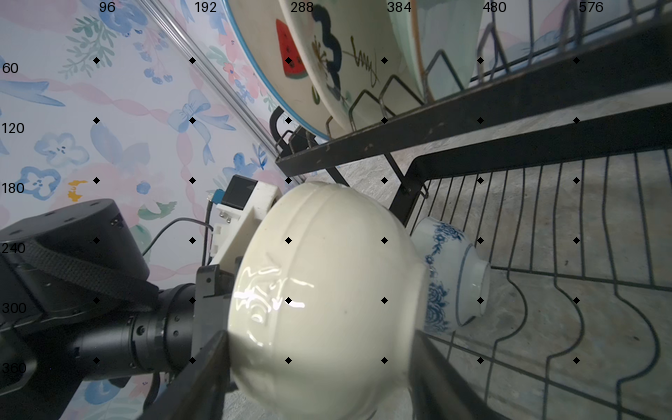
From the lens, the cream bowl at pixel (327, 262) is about 8 centimetres away.
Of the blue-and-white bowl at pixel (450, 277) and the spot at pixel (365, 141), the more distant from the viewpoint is the blue-and-white bowl at pixel (450, 277).
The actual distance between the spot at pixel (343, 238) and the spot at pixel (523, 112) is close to 8 centimetres.
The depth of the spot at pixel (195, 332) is 14 centimetres.
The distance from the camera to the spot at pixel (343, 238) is 9 centimetres.
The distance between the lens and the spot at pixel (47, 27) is 50 centimetres.
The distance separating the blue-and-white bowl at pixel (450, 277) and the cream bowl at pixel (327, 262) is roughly 17 centimetres.
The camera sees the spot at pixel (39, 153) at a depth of 47 centimetres.
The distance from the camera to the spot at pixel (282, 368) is 8 centimetres.
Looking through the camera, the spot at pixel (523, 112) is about 9 centimetres away.
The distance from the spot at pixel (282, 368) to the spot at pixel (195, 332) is 9 centimetres.
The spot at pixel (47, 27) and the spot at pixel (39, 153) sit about 26 centimetres from each other.
